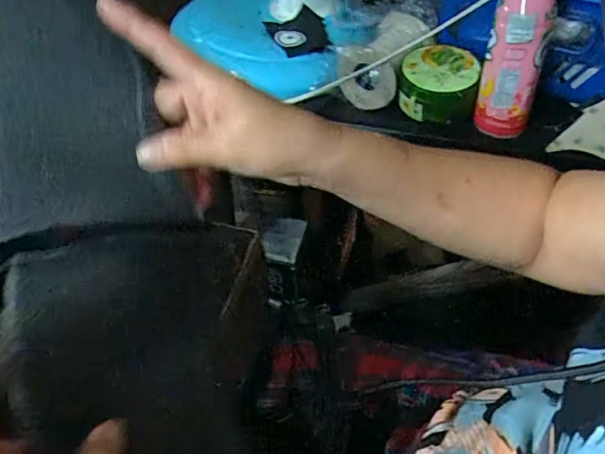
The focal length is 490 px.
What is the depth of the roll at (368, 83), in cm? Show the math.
Edge pixels: (367, 47), (367, 110)
True span ≈ 8.1 cm
Span in pixels = 110 − 47 = 63 px
Distance from the camera = focal length × true span ÷ span in pixels = 490 × 8.1 ÷ 63 = 63.0 cm
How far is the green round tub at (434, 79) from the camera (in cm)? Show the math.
Edge pixels: (398, 84), (479, 84)
True span ≈ 10.3 cm
Span in pixels = 479 − 398 = 81 px
Distance from the camera = focal length × true span ÷ span in pixels = 490 × 10.3 ÷ 81 = 62.3 cm
